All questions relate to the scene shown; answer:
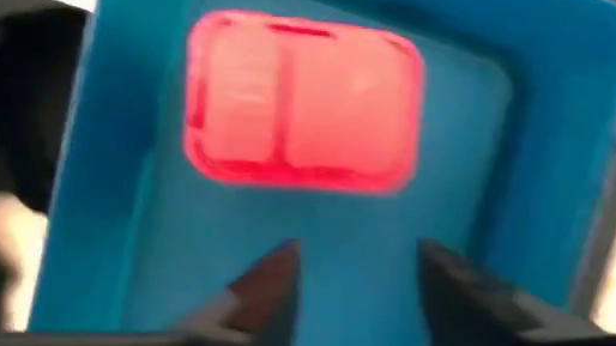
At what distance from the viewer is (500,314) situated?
62 mm

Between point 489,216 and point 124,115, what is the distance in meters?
0.173

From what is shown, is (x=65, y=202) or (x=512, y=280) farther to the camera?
(x=512, y=280)

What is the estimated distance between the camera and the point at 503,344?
2.38 inches

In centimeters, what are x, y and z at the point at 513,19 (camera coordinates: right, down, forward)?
(8.5, -6.3, 15.9)

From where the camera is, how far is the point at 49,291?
0.420 ft

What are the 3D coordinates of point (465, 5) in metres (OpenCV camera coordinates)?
(0.065, -0.069, 0.160)

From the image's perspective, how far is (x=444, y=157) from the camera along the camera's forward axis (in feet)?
0.653

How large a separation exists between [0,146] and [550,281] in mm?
222

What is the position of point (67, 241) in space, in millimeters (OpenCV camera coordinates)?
(-81, 23, 133)

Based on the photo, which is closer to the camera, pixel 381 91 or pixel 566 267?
pixel 381 91

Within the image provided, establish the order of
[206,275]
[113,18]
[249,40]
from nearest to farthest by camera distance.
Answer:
[249,40], [113,18], [206,275]

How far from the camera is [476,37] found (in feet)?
0.605

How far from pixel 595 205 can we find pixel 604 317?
0.421 ft

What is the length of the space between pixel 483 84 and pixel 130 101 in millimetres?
166

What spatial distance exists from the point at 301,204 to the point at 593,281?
17.5 centimetres

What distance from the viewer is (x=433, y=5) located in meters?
0.166

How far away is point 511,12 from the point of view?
6.08 inches

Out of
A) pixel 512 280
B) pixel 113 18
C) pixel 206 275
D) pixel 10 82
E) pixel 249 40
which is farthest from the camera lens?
pixel 206 275

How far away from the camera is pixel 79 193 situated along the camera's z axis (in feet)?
0.437

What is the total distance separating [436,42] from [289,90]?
11.9cm

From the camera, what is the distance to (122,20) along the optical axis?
13.3 centimetres

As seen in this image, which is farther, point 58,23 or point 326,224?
point 326,224
